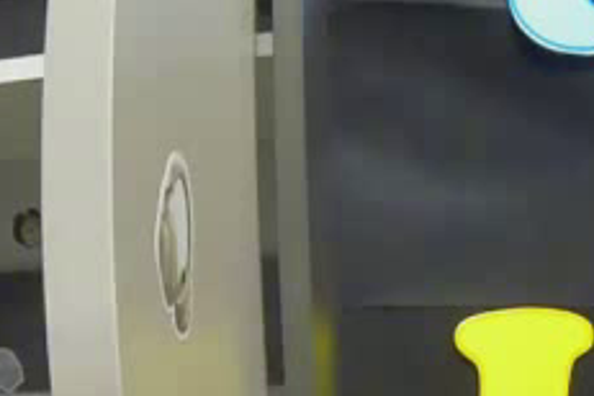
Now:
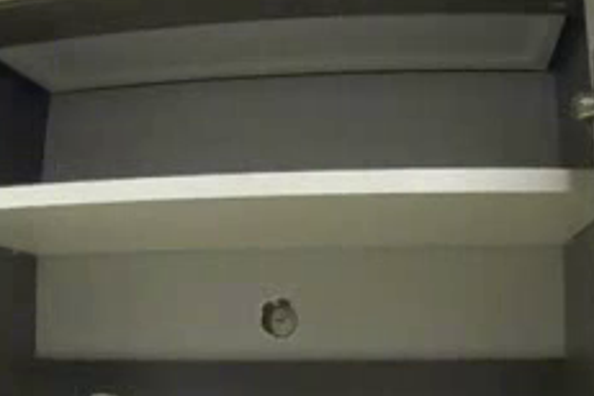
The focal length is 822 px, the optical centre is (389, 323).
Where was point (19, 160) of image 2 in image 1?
out of view
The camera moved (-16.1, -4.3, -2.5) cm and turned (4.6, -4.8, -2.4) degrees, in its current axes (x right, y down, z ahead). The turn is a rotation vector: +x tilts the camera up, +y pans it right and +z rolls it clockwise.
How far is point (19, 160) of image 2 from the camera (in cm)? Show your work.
Same point in image 1: out of view, so can't triangulate
Depth by eye ~ 66.8 cm
